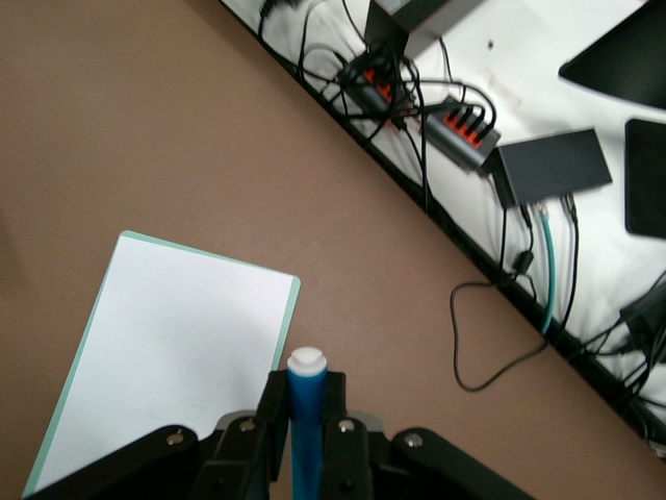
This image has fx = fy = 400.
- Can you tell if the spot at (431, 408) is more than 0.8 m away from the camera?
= no
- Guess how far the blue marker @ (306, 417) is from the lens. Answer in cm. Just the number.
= 14.8
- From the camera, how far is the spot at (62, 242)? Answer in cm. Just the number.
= 46.7
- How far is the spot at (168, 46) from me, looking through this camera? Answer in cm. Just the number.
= 52.3
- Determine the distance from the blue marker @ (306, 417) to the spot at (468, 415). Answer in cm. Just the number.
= 40.2
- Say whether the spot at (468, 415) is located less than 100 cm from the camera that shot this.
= yes
